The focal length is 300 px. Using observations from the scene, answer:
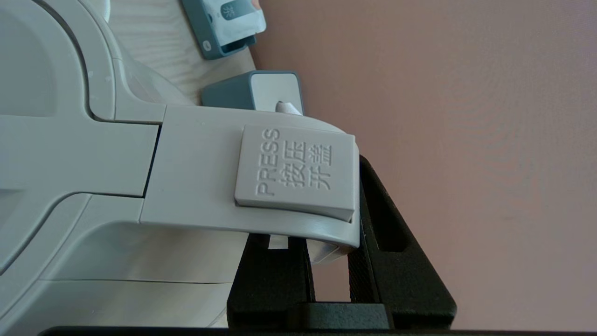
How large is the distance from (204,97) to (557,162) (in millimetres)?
469

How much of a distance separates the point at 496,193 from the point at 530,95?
0.154 m

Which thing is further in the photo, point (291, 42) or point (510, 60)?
point (291, 42)

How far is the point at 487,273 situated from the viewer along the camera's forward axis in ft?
1.759

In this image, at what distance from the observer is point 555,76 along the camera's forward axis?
346mm

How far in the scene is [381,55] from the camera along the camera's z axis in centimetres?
41.3

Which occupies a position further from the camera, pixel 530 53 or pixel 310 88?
pixel 310 88

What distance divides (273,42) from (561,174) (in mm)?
448

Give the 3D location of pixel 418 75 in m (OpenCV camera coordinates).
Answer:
(0.163, -0.128, 0.408)

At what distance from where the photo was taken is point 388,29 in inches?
15.44

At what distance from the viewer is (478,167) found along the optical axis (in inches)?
17.41

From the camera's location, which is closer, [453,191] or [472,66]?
[472,66]

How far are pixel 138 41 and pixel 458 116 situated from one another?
411 millimetres

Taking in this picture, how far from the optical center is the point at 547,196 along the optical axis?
423mm

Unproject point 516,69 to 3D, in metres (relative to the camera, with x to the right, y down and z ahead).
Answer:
(0.262, -0.121, 0.358)

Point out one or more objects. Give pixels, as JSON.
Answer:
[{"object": "PRESS lid button", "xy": [294, 171]}]

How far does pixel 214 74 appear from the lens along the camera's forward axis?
1.355 feet

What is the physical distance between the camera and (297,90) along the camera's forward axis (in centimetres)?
42.7
